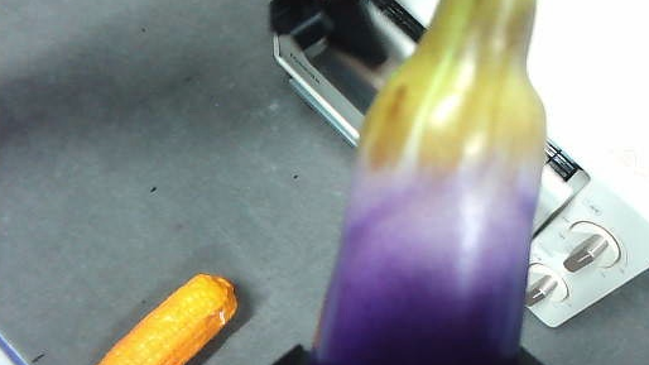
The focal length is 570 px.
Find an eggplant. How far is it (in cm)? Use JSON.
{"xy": [418, 337], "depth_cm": 9.3}
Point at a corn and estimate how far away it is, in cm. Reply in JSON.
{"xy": [193, 315], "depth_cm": 41.4}
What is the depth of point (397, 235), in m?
0.097
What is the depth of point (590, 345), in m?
0.514
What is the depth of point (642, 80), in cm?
38.0
